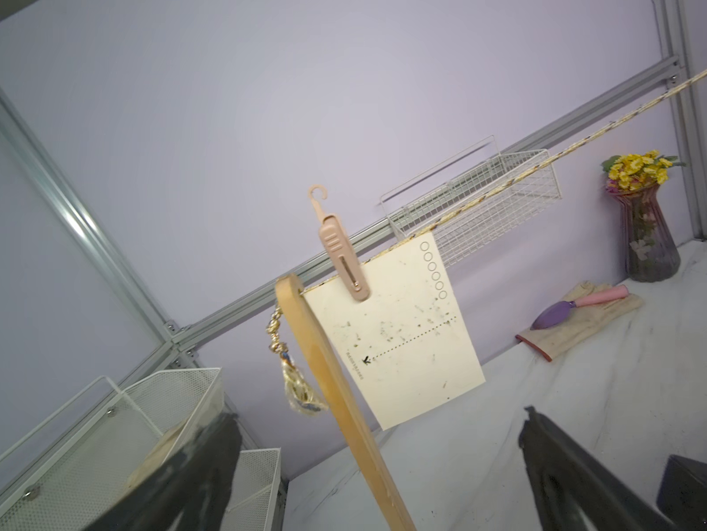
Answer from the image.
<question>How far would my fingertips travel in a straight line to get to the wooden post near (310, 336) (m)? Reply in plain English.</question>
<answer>Around 0.116 m to the wooden post near (310, 336).</answer>
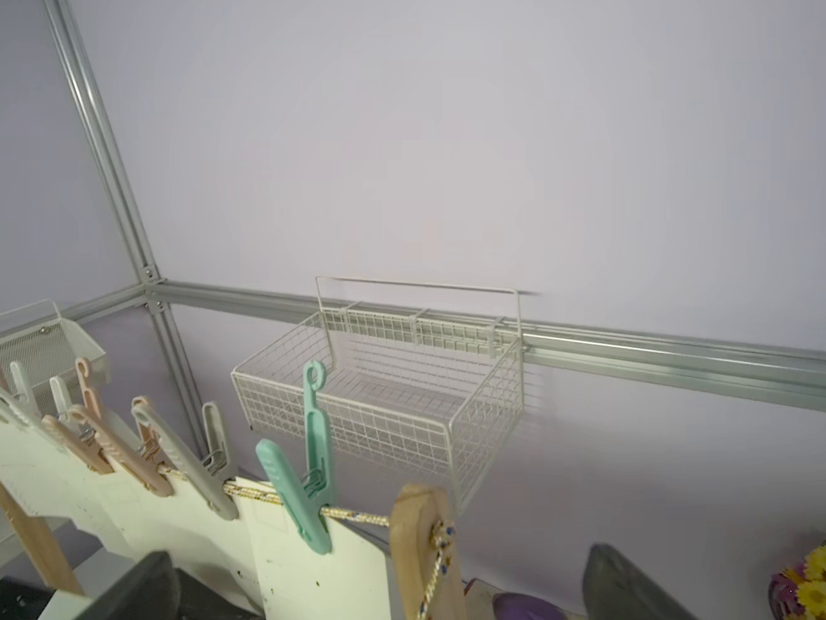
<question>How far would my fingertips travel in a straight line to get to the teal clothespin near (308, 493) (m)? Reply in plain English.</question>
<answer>Around 0.090 m to the teal clothespin near (308, 493).</answer>
